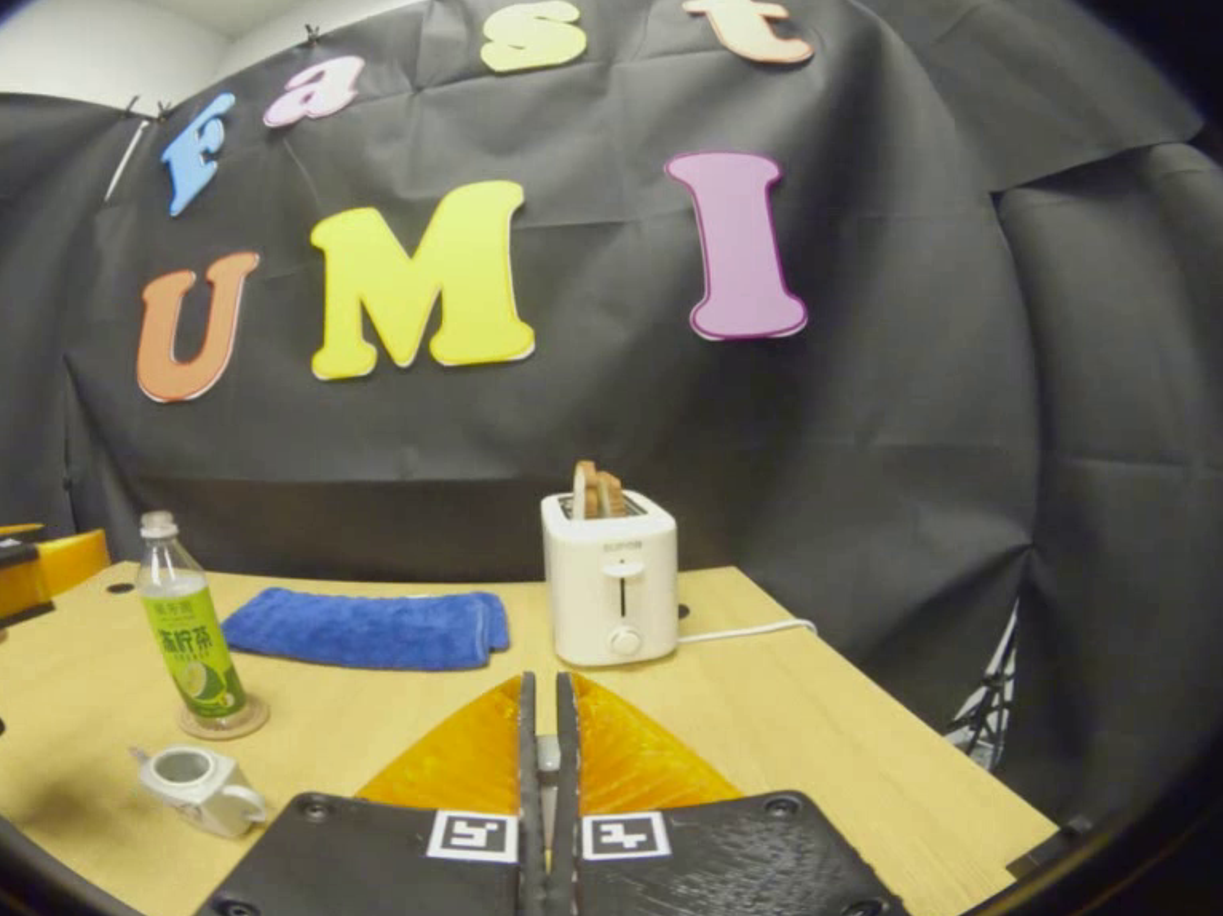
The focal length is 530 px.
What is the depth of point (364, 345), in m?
0.70
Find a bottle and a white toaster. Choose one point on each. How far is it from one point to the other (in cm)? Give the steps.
Bottle: pixel (222, 714), depth: about 33.2 cm
White toaster: pixel (613, 559), depth: about 43.3 cm
Offset across the image: about 34.9 cm
Depth offset = 43.3 - 33.2 = 10.1 cm
Straight-line distance = sqrt(offset across the image^2 + depth offset^2) = sqrt(34.9^2 + 10.1^2) = 36.3 cm
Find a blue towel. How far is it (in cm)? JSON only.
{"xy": [436, 634], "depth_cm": 54.3}
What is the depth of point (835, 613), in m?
0.58
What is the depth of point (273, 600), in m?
0.65
